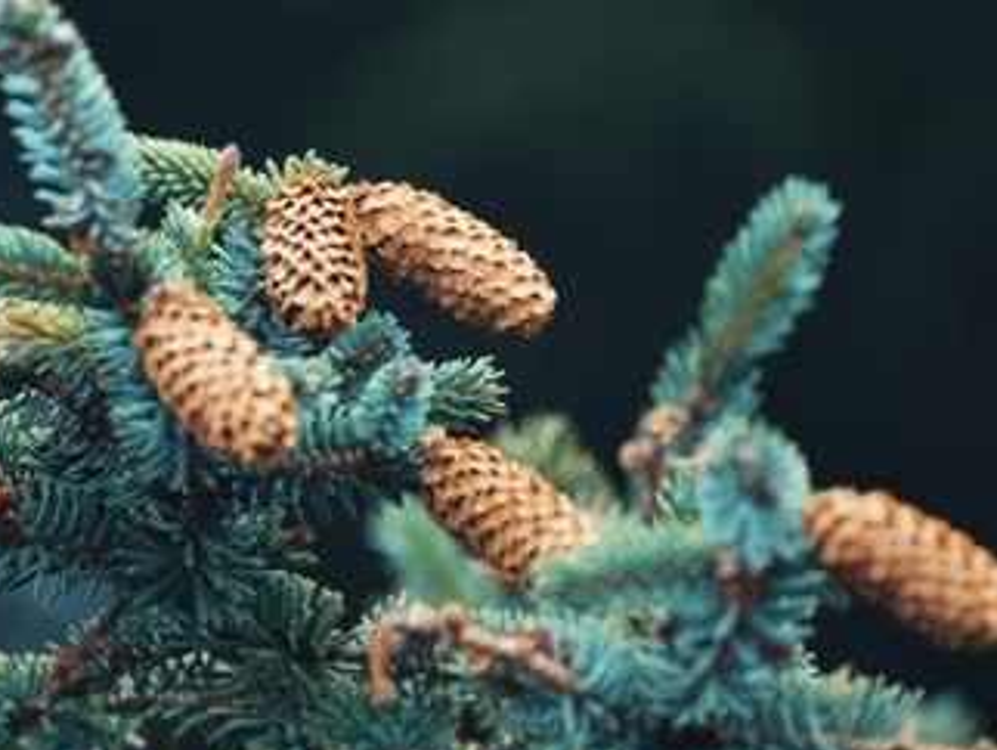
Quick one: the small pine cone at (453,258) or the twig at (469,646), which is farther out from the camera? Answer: the small pine cone
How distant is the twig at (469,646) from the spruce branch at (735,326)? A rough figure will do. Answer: about 100 mm
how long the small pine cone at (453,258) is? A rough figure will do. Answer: about 66 mm
